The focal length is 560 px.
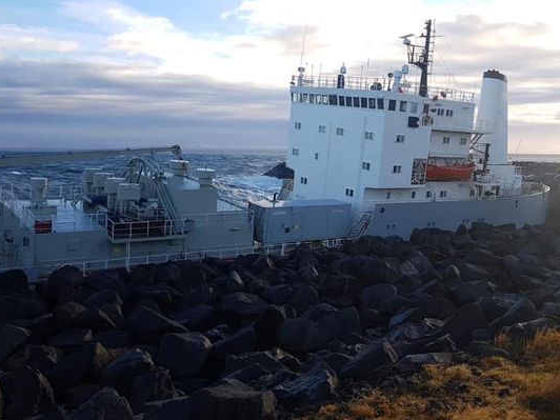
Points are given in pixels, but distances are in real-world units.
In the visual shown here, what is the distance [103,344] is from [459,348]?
738 cm

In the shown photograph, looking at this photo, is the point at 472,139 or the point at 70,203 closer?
the point at 70,203

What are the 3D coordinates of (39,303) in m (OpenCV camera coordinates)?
(-5.86, 2.29, 14.16)

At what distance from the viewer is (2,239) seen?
19539 mm

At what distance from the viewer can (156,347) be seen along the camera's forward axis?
11.9 meters

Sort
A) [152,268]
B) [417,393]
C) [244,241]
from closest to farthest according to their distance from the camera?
[417,393] → [152,268] → [244,241]

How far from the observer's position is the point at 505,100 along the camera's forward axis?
30882 mm

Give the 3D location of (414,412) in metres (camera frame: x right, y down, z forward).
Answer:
(1.83, 2.75, 7.59)

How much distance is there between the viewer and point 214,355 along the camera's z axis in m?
11.5

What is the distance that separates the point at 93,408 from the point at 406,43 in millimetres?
23267

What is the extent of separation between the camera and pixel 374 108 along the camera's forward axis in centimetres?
2293

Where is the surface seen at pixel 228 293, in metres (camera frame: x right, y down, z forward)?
(-1.38, 2.26, 15.44)

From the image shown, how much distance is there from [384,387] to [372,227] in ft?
46.7

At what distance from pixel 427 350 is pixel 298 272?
769cm

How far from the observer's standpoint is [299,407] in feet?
27.0

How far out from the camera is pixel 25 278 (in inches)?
626

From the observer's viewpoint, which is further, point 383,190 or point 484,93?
point 484,93

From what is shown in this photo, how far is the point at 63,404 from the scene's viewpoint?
10.1 meters

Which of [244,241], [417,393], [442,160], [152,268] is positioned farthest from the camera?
[442,160]

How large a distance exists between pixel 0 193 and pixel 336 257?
12.4 m

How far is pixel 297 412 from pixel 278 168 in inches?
946

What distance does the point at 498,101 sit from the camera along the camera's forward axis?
30570 mm
